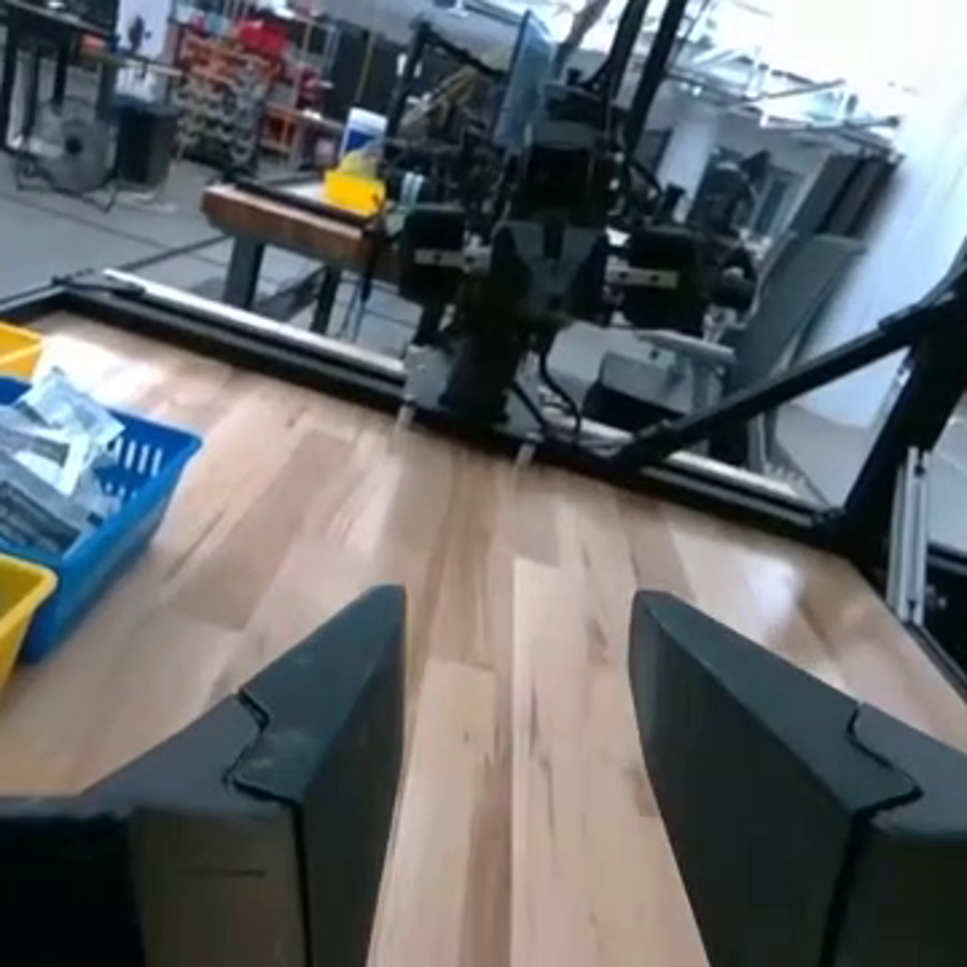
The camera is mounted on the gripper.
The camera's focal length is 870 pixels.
- TCP to the blue bin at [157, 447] along tool axis: 30.0 cm
- left/right shift for the blue bin: left 15.2 cm
